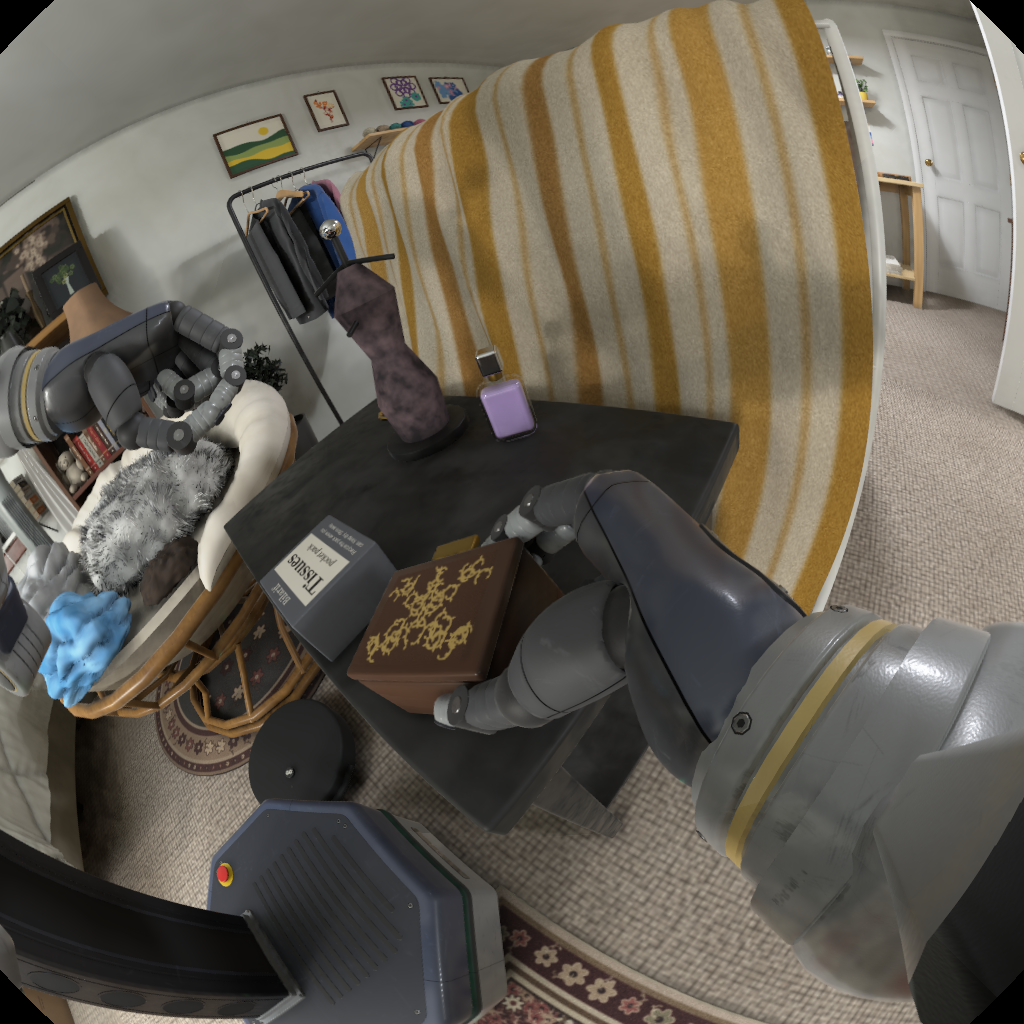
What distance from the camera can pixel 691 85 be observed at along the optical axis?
0.204 metres

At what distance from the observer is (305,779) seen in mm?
703

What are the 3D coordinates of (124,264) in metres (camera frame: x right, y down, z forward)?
(-1.783, -1.139, 1.049)

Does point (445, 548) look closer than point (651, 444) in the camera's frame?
Yes

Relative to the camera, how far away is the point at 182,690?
614 millimetres

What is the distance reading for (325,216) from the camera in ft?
4.414

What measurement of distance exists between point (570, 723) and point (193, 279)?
2299 mm

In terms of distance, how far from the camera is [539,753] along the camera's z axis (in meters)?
0.173

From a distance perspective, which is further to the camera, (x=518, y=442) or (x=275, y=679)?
(x=275, y=679)

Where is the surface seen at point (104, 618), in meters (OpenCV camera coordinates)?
(-0.744, 0.194, 0.475)

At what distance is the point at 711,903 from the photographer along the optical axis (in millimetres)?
393

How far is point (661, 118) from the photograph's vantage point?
232 mm

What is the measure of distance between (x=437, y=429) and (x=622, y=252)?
0.272m

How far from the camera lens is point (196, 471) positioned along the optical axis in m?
0.759

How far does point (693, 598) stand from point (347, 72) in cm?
321.9

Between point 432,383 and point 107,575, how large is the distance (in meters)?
0.875

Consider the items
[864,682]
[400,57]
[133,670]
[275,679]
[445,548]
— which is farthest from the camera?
[400,57]

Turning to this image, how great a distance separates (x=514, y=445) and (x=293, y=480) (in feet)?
1.091

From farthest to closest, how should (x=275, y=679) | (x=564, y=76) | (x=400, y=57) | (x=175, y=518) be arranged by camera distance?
(x=400, y=57) > (x=275, y=679) > (x=175, y=518) > (x=564, y=76)

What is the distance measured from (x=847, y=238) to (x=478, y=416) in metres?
0.414

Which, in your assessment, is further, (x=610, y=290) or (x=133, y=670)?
(x=133, y=670)

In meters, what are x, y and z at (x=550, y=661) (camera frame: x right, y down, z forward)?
(0.010, 0.038, 0.101)

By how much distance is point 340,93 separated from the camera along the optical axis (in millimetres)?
1420
